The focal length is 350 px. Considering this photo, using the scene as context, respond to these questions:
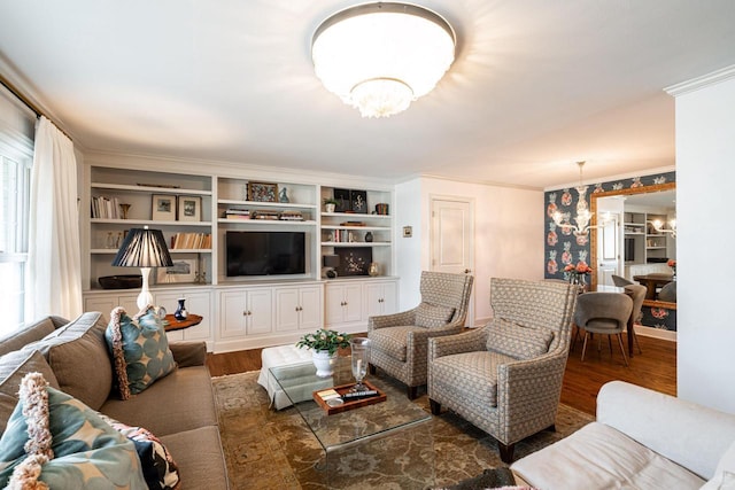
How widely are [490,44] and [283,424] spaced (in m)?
2.66

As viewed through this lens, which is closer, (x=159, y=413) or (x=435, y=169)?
(x=159, y=413)

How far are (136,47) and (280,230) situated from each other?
10.7 feet

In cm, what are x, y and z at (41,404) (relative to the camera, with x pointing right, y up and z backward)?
(-83, -40, -88)

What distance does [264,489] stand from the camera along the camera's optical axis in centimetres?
179

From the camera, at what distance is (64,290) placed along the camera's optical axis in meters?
2.73

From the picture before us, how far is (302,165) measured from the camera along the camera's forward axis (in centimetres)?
445

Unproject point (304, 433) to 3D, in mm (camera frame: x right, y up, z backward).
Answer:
(-414, -1245, -2301)

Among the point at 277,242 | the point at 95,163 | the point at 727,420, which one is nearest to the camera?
the point at 727,420

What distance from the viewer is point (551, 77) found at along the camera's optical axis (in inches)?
83.8

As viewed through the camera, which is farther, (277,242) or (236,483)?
(277,242)

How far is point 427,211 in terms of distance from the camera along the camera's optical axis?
4.91 meters

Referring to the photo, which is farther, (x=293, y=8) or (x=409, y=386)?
(x=409, y=386)

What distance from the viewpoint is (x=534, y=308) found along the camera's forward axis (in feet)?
8.23

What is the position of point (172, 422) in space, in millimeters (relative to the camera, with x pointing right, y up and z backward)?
(-908, -831, -1624)

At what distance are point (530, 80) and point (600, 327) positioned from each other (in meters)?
2.94

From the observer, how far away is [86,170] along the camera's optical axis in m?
3.73

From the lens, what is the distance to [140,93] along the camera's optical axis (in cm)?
234

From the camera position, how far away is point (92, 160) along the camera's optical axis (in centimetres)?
374

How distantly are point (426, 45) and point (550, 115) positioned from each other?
1615 mm

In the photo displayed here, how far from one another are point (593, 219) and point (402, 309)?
10.5 feet

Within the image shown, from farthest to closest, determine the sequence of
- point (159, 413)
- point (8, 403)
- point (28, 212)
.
point (28, 212) → point (159, 413) → point (8, 403)

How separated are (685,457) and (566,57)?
75.6 inches
